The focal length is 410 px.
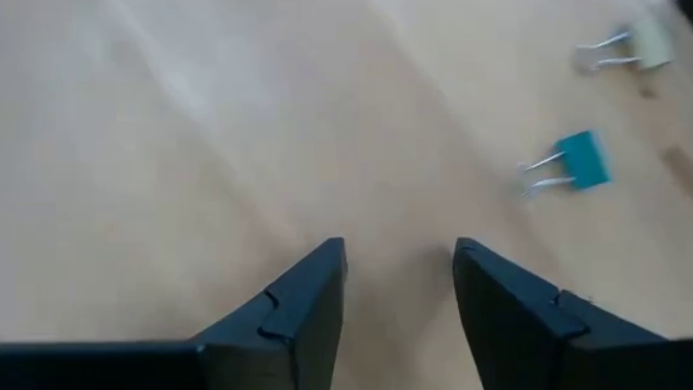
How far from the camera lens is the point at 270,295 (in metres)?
0.073

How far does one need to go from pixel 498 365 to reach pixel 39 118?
4.90 inches

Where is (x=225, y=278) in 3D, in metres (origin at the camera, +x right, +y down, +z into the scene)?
(-0.028, 0.020, 0.098)

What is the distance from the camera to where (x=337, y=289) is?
0.091m

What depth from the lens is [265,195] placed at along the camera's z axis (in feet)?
0.330

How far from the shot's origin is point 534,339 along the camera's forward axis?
66 mm

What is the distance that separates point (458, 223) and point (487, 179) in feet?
0.045

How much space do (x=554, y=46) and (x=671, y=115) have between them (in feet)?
0.120

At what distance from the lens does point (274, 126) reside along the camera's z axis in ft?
0.350

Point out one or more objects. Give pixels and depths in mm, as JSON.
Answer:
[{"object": "small teal binder clip", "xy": [576, 161], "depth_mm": 105}]

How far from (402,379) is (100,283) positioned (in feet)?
0.248

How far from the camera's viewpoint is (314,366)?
0.236 feet

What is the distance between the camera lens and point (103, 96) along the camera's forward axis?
108mm

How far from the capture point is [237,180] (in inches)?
3.92

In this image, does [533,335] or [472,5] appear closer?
[533,335]

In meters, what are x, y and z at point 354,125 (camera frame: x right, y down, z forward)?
(0.002, -0.018, 0.106)

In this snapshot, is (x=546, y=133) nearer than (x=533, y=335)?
No
